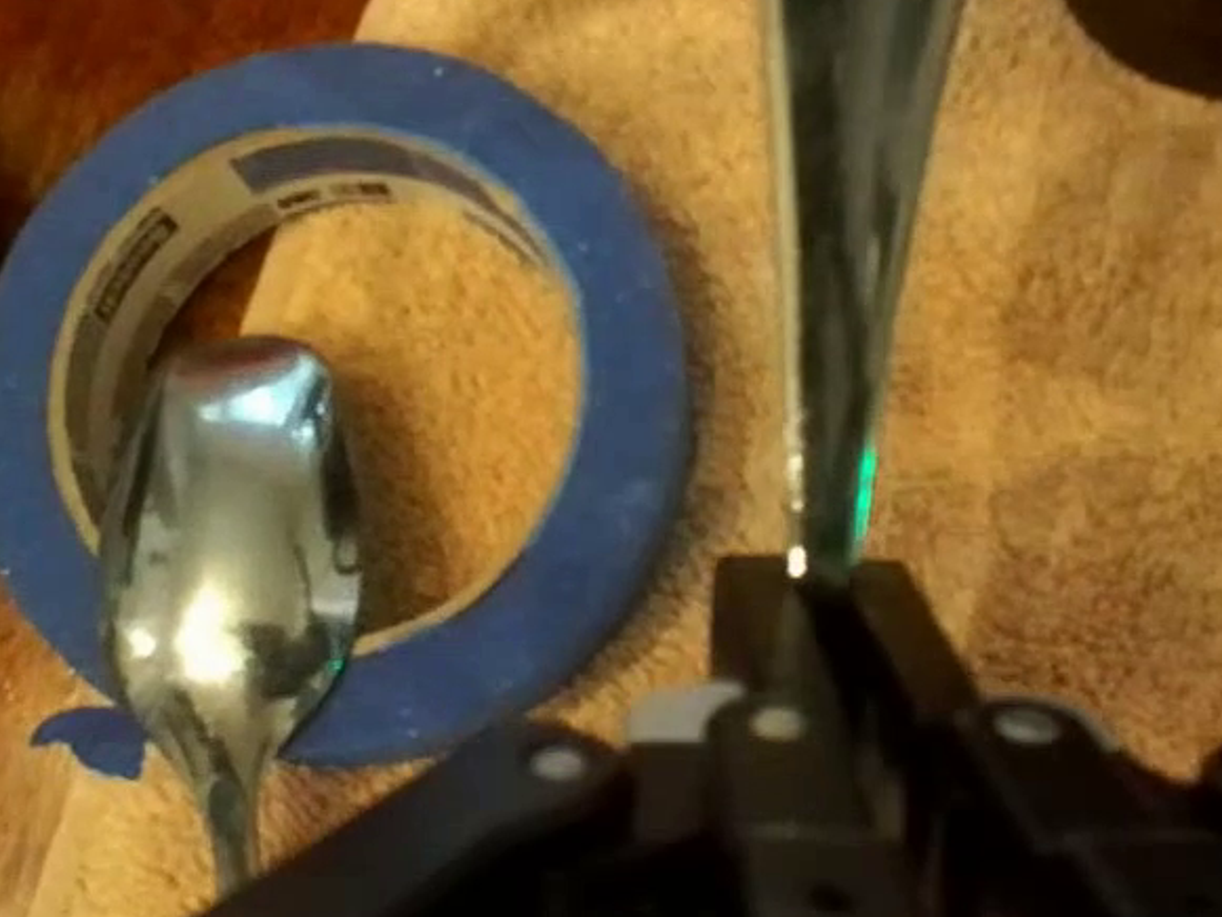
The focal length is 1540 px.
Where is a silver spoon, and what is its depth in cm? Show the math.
Location: (228, 528)
Endpoints: (108, 619), (356, 609)
Size in the image = √((356 - 108)² + (619 - 609)²) = 248 px
Actual size ≈ 3.6 cm
Distance from the camera = focal length · actual size / size in the image = 1540 · 3.6 / 248 = 22.4 cm
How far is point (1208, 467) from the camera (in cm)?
23.2
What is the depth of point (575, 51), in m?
0.26
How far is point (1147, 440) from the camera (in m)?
0.23
